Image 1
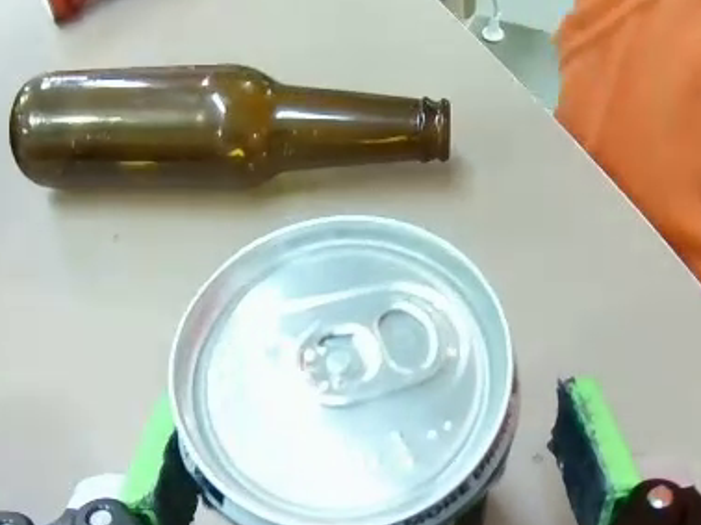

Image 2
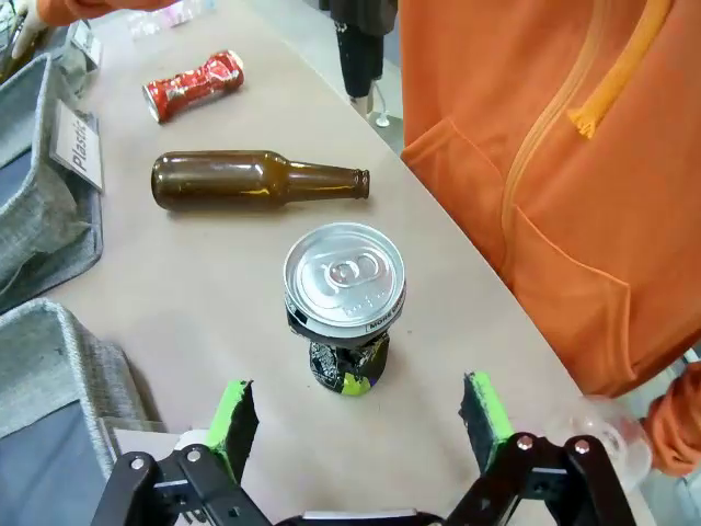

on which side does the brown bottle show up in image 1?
Left

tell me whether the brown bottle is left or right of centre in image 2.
Left

